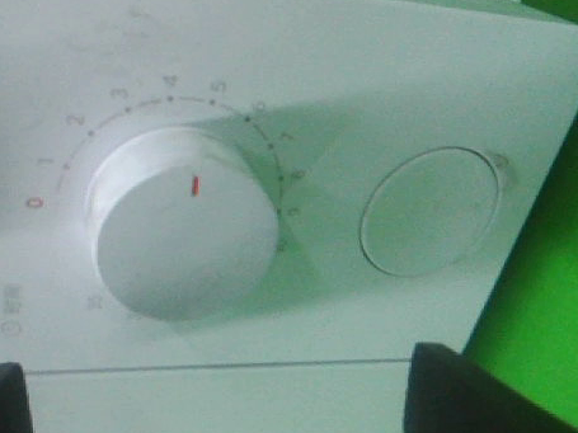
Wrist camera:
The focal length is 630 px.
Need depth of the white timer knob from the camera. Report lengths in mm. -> 119
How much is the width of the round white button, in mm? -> 34
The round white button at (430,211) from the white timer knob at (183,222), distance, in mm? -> 64
